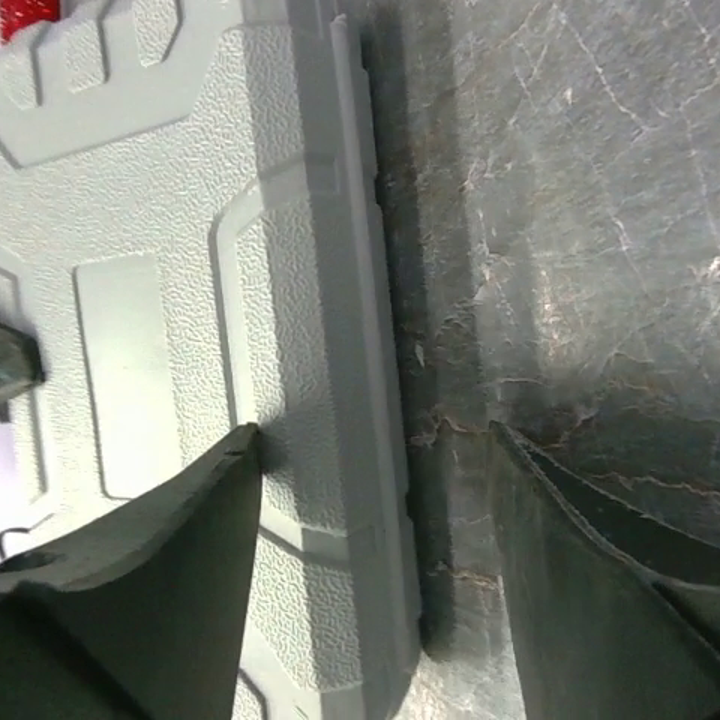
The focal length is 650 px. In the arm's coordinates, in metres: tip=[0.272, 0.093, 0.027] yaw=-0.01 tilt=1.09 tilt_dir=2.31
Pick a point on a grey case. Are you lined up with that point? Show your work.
Grey case: pixel (173, 138)
Where the gripper would land if lowered straight down: (378, 436)
Error right in the picture: about -0.038 m
Error up in the picture: about 0.068 m
Picture right, in the arm's axes = (cos(yaw), sin(yaw)) = (cos(-0.01), sin(-0.01)) = (1.000, -0.010)
Picture up, in the arm's axes = (-sin(yaw), cos(yaw)) = (0.010, 1.000)
Move = error right * picture right + error up * picture up = -0.038 * (1.000, -0.010) + 0.068 * (0.010, 1.000) = (-0.037, 0.068) m
Goal = tip + move = (0.272, 0.093) + (-0.037, 0.068) = (0.235, 0.161) m
Length of the move = sqrt((-0.037)^2 + 0.068^2) = 0.077 m
Lined up (within 0.02 m)? 0.077 >= 0.02, so no
